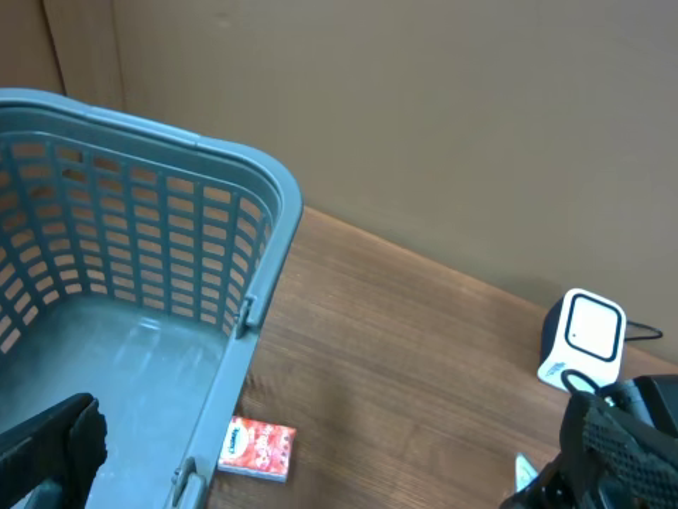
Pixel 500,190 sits 64.8 centimetres from the camera.
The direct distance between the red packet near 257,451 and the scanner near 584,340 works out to 44.3 centimetres.
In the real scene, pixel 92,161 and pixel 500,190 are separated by 51.0 centimetres, point to point.
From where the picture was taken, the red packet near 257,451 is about 47.2 centimetres away.
